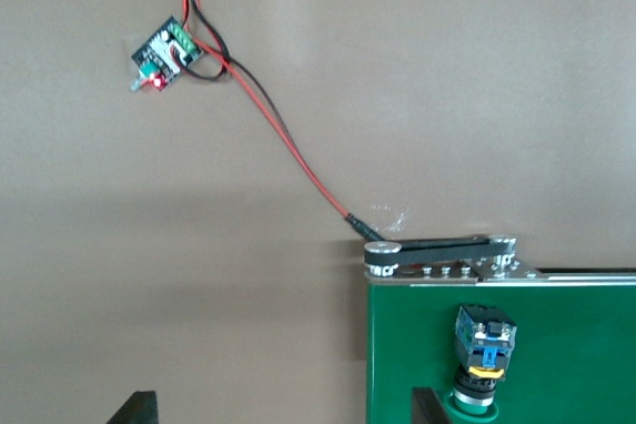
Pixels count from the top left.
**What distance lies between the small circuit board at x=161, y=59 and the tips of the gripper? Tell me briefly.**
The small circuit board at x=161, y=59 lies roughly 0.300 m from the fingertips.

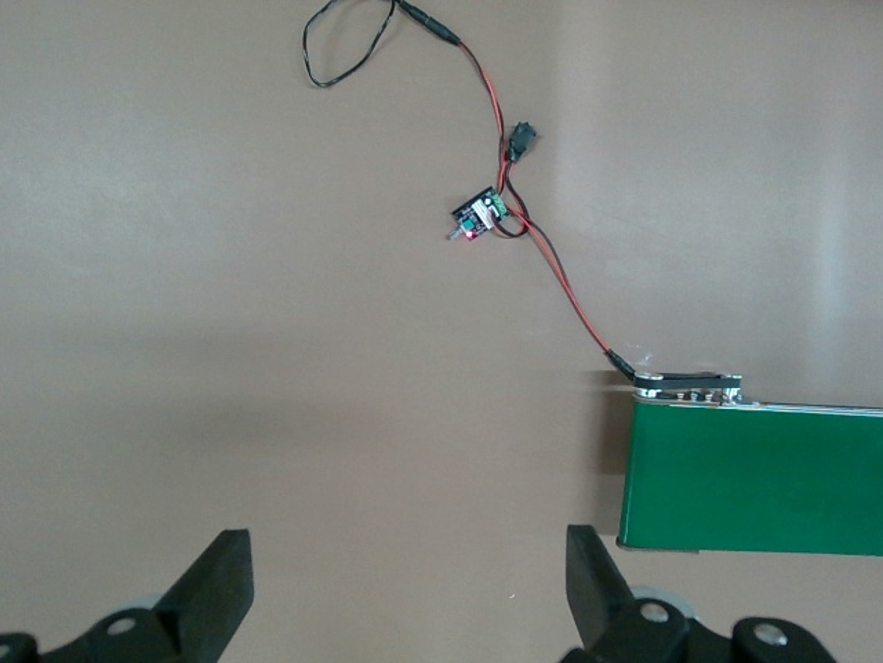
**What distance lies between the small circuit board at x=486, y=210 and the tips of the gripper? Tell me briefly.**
The small circuit board at x=486, y=210 lies roughly 0.428 m from the fingertips.

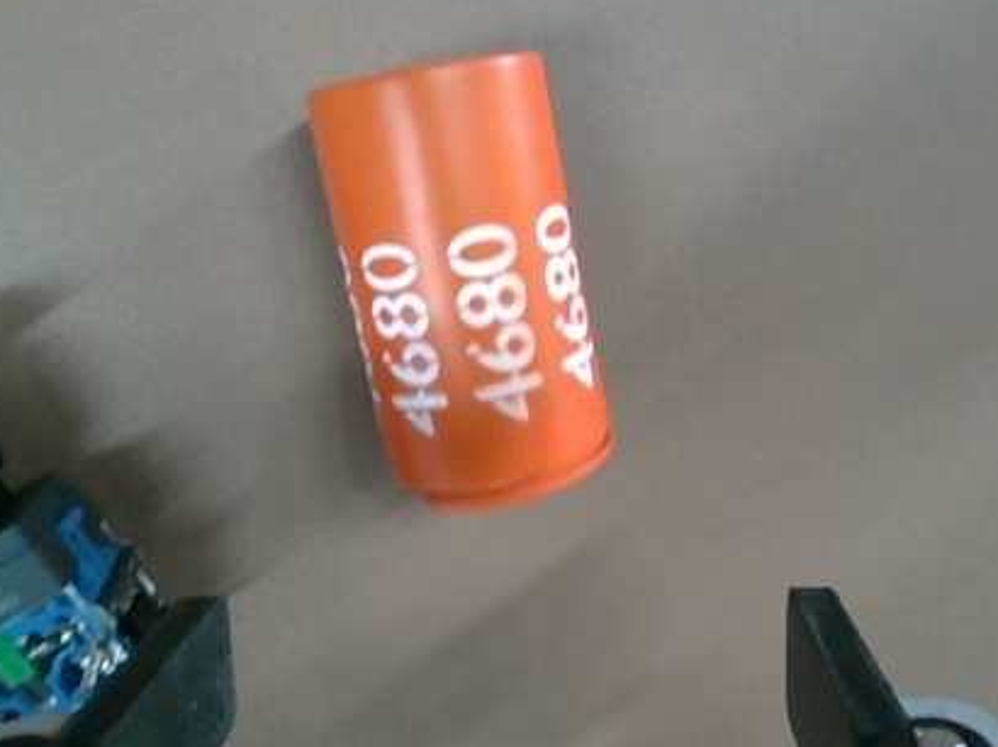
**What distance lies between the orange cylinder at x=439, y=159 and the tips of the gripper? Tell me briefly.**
The orange cylinder at x=439, y=159 lies roughly 0.080 m from the fingertips.

